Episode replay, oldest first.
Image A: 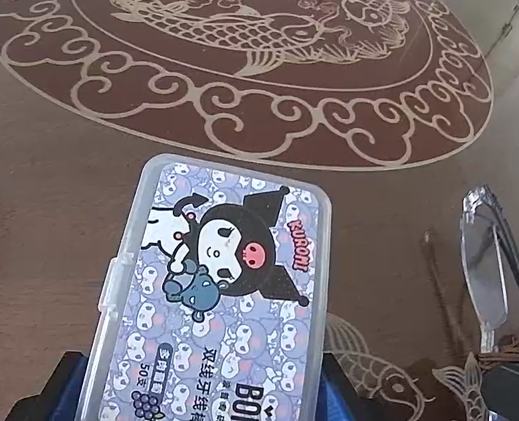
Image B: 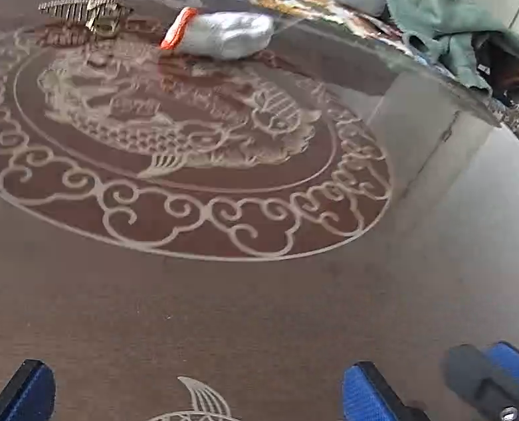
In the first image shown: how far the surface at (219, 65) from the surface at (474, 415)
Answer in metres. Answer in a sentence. The surface at (219, 65) and the surface at (474, 415) sit about 0.198 m from each other.
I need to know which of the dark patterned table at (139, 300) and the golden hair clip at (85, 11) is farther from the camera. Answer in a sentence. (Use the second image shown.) Comparing how far the dark patterned table at (139, 300) and the golden hair clip at (85, 11) are from the camera, the farther is the golden hair clip.
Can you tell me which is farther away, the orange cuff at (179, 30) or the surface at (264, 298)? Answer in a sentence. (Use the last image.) Of the orange cuff at (179, 30) and the surface at (264, 298), the camera is farther from the orange cuff at (179, 30).
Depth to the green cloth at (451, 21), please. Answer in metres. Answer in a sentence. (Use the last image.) The camera sees the green cloth at (451, 21) at a depth of 1.165 m.
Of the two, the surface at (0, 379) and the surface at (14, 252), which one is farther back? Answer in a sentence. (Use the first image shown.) Of the surface at (0, 379) and the surface at (14, 252), the more remote from the camera is the surface at (14, 252).
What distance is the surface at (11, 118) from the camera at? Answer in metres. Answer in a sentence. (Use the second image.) From where the picture was taken, the surface at (11, 118) is about 0.225 m away.
